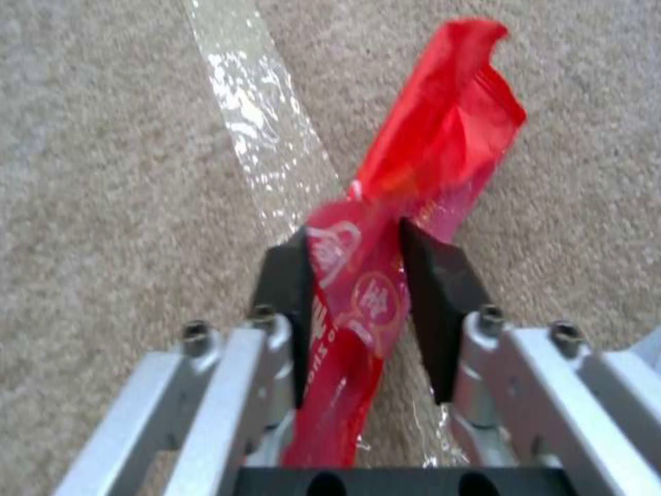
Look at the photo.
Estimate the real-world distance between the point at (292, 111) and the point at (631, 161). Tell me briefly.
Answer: Looks like 0.172 m.
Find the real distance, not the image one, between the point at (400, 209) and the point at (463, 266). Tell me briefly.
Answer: 0.036 m or so.
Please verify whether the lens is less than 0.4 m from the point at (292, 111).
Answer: yep
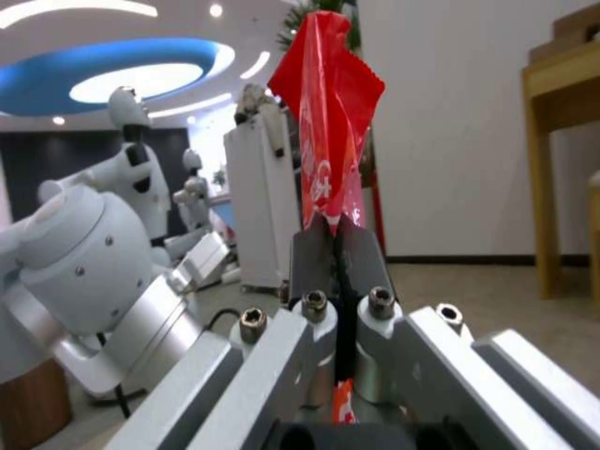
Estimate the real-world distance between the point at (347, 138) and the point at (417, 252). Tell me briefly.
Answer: Looks like 2.097 m.
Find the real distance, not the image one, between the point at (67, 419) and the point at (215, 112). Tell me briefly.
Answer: 4.867 m or so.
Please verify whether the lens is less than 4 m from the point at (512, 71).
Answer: yep
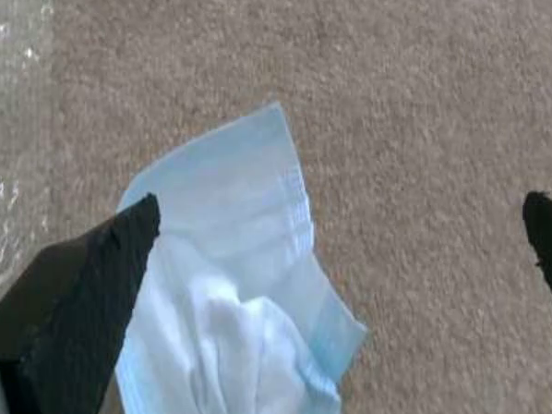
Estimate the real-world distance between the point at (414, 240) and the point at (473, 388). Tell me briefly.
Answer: Looks like 0.067 m.
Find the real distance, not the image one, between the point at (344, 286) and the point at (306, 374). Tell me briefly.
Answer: 0.060 m or so.
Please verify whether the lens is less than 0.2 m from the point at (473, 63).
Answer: nope
